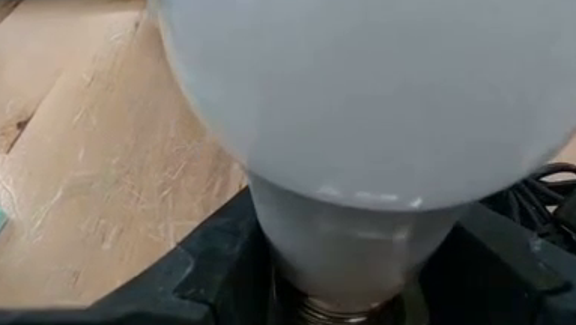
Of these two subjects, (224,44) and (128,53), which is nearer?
(224,44)

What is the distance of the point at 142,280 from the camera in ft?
0.21

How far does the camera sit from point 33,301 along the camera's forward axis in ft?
0.63

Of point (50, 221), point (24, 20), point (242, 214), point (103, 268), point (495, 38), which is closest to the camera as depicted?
point (495, 38)

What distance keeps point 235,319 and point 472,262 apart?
0.121 feet

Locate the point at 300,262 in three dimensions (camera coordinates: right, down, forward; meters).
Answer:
(0.002, 0.015, 0.075)

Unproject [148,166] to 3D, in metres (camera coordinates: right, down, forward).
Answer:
(-0.070, 0.001, 0.246)

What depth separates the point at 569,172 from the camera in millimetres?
207

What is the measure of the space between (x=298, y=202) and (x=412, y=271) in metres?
0.03

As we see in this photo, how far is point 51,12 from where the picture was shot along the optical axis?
40.6cm

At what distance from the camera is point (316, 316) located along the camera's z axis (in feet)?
0.28

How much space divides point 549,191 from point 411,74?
0.517 ft

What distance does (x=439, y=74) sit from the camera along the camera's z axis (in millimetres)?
46

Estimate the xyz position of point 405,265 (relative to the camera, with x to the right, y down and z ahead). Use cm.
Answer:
(1.7, 1.5, 7.1)

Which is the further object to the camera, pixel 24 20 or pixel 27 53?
pixel 24 20

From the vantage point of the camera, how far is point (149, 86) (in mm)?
303

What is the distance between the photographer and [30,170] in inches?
9.92

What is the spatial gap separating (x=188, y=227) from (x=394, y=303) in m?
0.14

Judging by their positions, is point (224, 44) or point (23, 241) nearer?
point (224, 44)

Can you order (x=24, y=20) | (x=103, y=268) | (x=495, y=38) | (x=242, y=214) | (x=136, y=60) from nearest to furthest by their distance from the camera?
1. (x=495, y=38)
2. (x=242, y=214)
3. (x=103, y=268)
4. (x=136, y=60)
5. (x=24, y=20)

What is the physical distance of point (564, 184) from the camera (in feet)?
0.59

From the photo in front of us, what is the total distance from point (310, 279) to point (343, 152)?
1.31 inches

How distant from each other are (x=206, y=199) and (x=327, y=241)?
16.5cm
